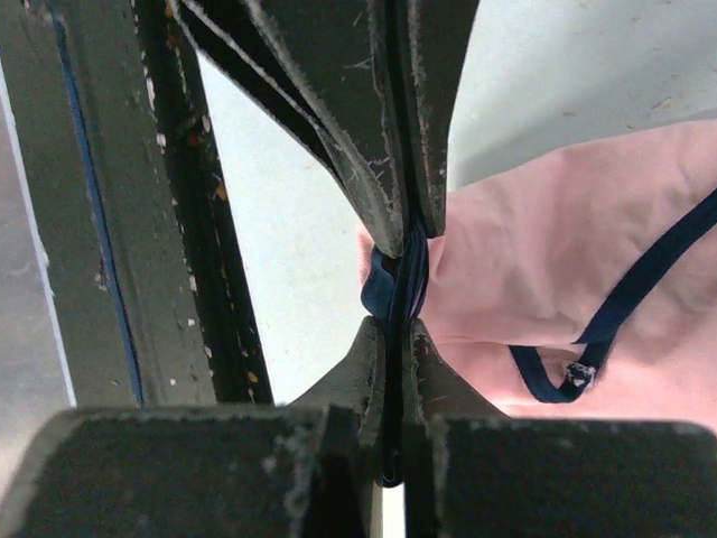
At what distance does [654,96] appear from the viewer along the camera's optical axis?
0.15m

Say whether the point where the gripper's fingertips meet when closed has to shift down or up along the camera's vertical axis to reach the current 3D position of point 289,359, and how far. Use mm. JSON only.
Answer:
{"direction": "down", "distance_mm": 25}

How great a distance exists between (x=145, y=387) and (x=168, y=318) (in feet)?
0.15

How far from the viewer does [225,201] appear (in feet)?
0.88

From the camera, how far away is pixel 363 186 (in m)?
0.11

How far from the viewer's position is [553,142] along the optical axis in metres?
0.16

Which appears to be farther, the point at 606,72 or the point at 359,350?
the point at 606,72

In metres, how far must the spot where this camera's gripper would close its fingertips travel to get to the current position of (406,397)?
0.07

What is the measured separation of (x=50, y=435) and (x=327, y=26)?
5.8 cm

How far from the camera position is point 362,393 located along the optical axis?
0.282 ft

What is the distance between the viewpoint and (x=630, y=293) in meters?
0.14

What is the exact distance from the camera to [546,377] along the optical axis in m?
0.16

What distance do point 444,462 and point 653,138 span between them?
6.10 inches

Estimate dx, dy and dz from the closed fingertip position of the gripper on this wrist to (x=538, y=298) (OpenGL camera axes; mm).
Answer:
(49, 8, -8)

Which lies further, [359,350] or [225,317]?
[225,317]

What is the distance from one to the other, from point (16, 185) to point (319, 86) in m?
0.32

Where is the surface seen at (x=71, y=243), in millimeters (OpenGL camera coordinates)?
(-169, 15, -298)

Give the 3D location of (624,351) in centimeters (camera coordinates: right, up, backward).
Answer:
(8.7, -2.7, -15.1)

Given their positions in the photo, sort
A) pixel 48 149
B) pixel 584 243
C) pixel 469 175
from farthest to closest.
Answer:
pixel 48 149 > pixel 469 175 > pixel 584 243

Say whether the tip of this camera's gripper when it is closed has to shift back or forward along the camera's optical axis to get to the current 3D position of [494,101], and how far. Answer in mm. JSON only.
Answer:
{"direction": "forward", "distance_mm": 24}

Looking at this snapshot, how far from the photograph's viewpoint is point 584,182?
155 millimetres

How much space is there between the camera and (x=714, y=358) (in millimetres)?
141

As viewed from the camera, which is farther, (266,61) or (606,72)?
(606,72)

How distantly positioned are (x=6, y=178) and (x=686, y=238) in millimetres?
378

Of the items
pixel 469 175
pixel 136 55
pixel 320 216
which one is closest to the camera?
pixel 469 175

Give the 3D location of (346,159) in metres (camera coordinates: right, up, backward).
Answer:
(-0.002, 0.025, -0.110)

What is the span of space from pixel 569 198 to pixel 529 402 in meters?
0.07
